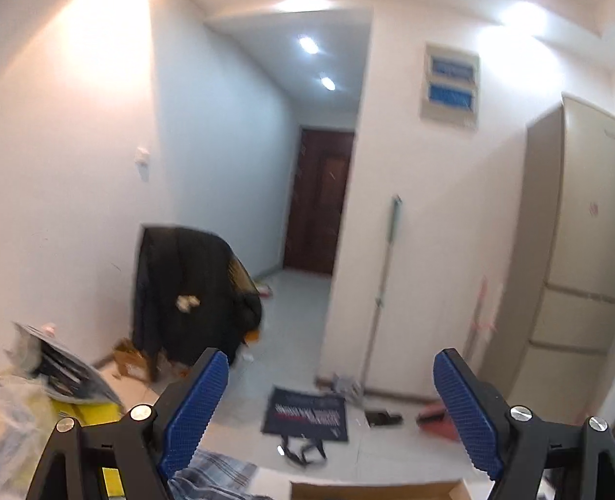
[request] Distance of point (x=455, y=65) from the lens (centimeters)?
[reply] 129.1 centimeters.
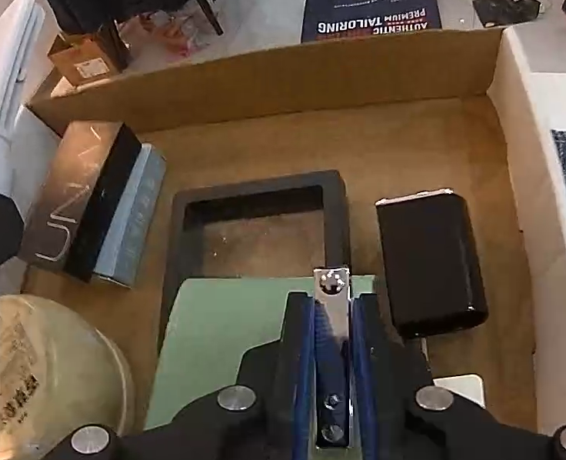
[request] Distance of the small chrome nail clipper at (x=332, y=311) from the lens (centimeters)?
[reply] 11.6 centimeters.
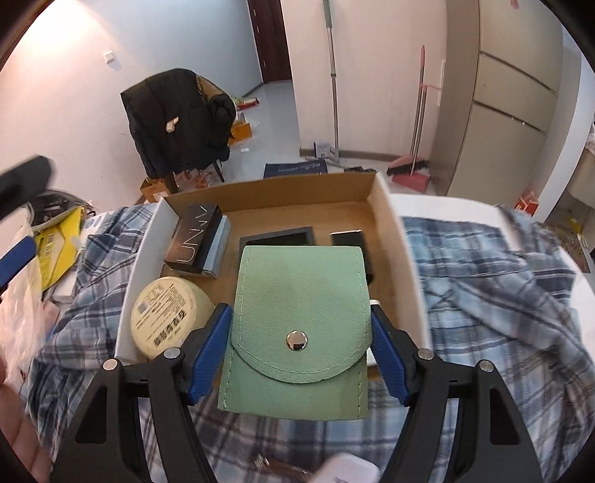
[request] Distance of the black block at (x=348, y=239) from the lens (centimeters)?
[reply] 18.4 centimeters.
